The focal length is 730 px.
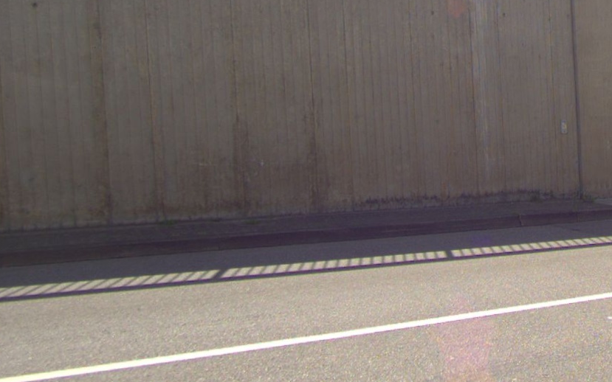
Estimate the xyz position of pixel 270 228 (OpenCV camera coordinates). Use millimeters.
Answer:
(-368, 408, 8696)

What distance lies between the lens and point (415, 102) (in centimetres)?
1030

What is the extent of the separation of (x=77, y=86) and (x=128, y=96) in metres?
0.54

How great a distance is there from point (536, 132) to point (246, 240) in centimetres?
511

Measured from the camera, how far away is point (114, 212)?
9.21 metres

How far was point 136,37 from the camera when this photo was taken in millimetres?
9097

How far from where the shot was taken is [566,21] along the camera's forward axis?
36.2 ft

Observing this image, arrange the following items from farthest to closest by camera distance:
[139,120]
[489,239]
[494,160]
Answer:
[494,160]
[139,120]
[489,239]

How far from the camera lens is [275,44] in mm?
9601

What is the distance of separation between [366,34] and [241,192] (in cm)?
264

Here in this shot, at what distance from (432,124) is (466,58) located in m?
1.10

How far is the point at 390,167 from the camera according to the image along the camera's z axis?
33.6ft

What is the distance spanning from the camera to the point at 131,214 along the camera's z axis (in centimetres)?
928

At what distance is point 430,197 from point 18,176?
5.14 m

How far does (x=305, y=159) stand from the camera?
9897mm

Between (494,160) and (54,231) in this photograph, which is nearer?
(54,231)

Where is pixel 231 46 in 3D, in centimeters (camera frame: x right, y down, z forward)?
(-91, -175, 944)

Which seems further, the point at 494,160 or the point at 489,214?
the point at 494,160

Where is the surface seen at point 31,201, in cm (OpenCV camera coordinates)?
(-294, 8, 893)

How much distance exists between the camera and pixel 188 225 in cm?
884

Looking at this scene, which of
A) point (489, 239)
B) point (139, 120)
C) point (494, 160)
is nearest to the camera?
point (489, 239)

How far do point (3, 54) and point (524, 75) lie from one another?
6.93 metres
